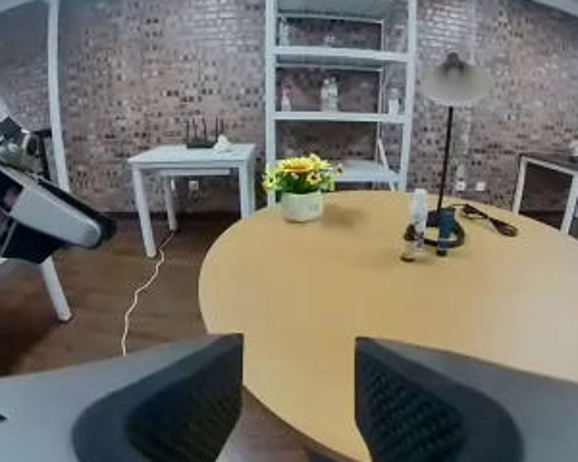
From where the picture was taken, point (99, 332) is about 4.6ft away.
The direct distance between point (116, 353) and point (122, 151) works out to 6.8ft.
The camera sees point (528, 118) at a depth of 7.8ft.
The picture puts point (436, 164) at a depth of 8.5ft.
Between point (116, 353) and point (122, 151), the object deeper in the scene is point (122, 151).
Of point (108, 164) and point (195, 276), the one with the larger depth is point (108, 164).
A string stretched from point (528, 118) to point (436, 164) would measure 4.1ft.
